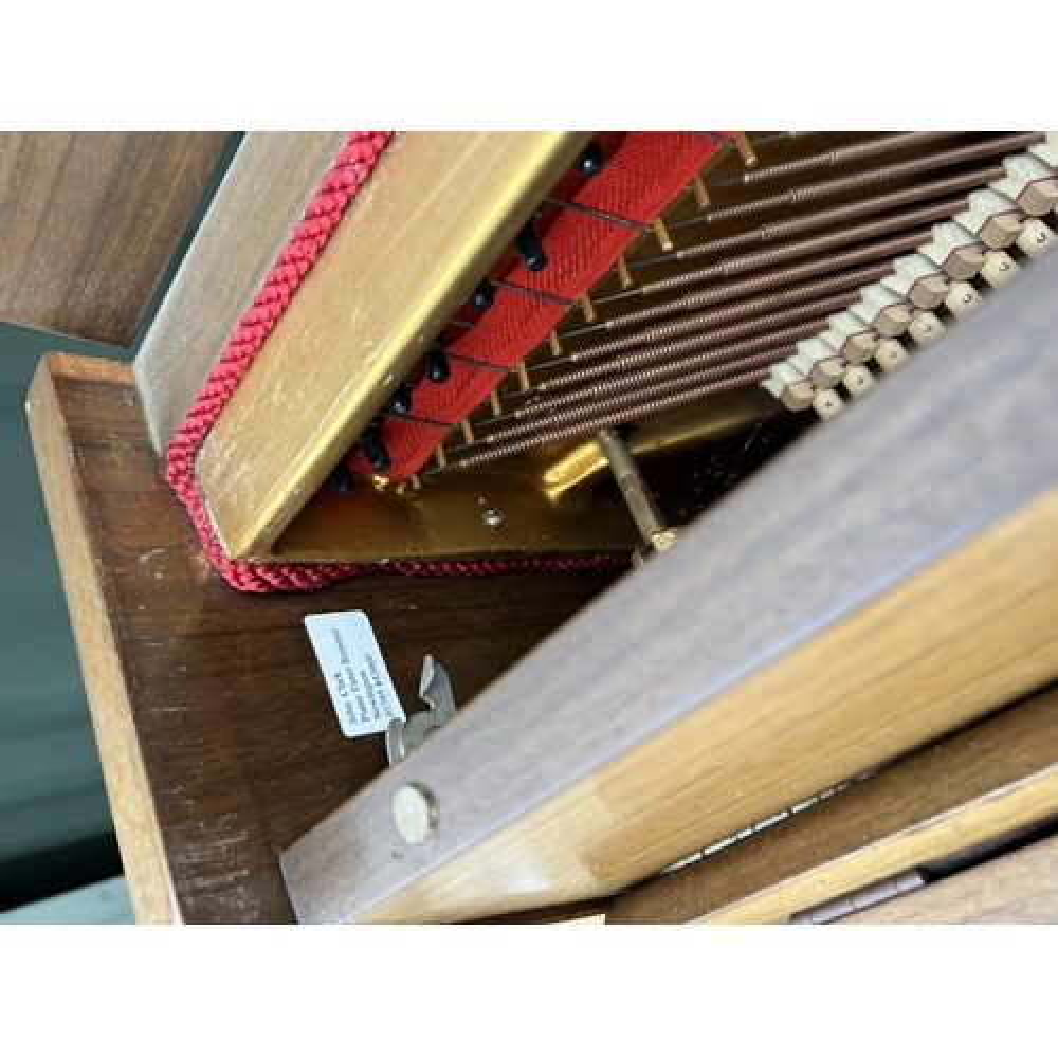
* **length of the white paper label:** 2.4 in
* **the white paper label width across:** 1.2 in
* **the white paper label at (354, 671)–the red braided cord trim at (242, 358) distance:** 6.6 in
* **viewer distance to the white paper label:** 33.4 in
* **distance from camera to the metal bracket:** 31.8 in
